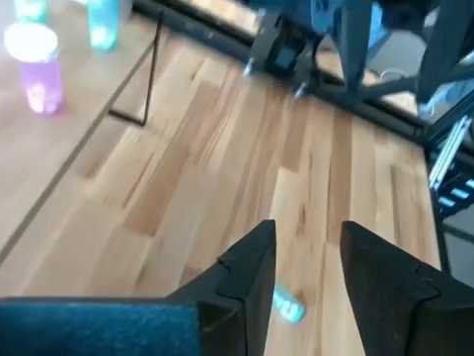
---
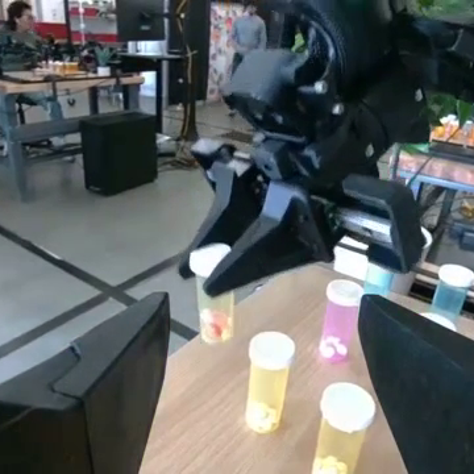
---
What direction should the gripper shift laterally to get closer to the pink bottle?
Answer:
Right.
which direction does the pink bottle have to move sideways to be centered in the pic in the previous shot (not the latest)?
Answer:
Right.
